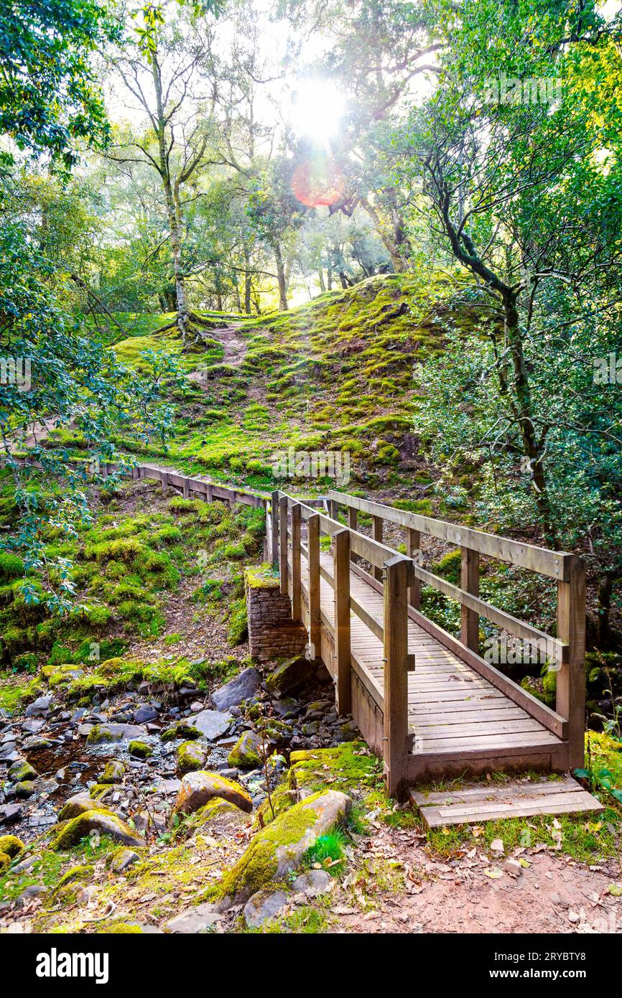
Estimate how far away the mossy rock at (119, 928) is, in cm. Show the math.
Endpoints: (95, 929), (142, 929)
True size ≈ 23.6 cm
Size in the image = 142 − 95 = 47 px
Focal length ≈ 510 px
Depth = focal length × true size ÷ size in the image = 510 × 23.6 ÷ 47 = 256.1 cm
